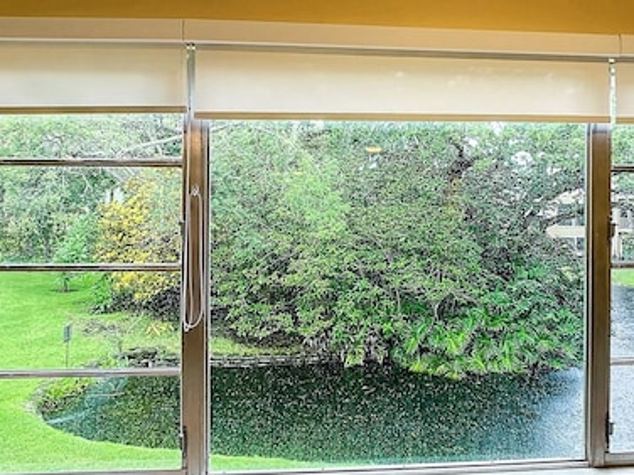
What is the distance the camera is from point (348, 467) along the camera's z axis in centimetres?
274

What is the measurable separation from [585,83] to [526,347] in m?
1.27

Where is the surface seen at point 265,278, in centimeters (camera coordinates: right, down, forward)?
(-23, 18, 269)

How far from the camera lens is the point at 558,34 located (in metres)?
2.40

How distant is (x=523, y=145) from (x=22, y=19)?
2236 mm

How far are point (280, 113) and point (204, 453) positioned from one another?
155 centimetres

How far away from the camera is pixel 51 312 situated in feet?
8.99

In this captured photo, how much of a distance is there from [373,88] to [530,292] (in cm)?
122

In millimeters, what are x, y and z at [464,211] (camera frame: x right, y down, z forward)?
(696, -124, 2629)

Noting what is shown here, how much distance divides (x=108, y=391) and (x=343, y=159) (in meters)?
1.48

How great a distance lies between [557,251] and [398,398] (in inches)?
40.3

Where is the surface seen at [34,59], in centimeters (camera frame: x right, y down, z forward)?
(-116, -75, 247)

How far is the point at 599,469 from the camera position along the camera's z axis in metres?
2.67

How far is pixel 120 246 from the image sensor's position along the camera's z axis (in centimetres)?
269

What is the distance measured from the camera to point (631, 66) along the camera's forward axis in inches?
94.9

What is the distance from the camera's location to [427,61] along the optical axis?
2.42 meters

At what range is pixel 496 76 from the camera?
7.94ft

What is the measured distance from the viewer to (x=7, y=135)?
104 inches
